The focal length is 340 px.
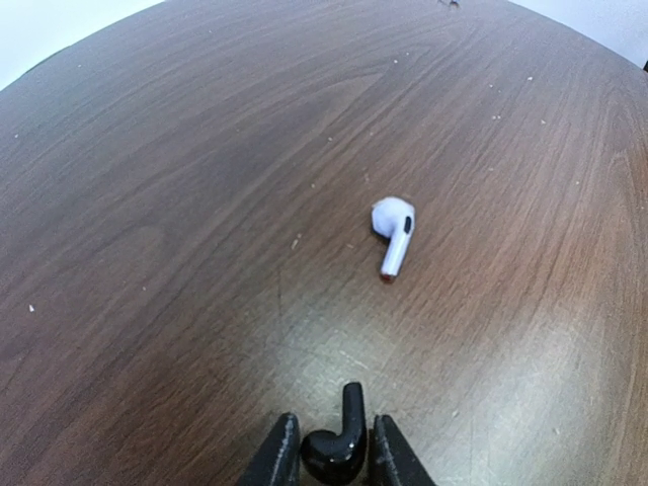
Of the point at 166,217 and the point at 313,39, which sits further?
the point at 313,39

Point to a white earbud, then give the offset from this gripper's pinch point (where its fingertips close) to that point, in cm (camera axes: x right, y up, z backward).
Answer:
(394, 233), offset (2.2, 6.1, -3.4)

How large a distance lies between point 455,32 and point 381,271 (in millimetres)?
303

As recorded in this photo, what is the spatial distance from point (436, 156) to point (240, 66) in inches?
6.46

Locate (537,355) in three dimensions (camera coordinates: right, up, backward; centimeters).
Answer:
(7.7, -3.9, -10.9)

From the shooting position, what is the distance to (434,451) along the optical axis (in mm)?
93

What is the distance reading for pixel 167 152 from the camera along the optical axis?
16.9 cm

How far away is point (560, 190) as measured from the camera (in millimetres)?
159

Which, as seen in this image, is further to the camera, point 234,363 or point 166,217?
point 166,217

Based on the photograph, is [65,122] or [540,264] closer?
[540,264]

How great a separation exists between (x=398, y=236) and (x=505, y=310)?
0.052 meters

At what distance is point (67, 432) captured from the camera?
8.8 cm

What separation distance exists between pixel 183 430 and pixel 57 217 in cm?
13.7

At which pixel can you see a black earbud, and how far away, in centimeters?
[339,446], 8.7 centimeters

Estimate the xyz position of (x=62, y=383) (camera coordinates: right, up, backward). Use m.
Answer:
(-0.106, -0.051, -0.098)

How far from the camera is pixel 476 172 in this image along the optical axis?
16.3 centimetres

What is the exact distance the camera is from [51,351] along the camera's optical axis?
0.341 feet

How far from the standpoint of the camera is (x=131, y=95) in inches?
8.22

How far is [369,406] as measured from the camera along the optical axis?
0.101 meters
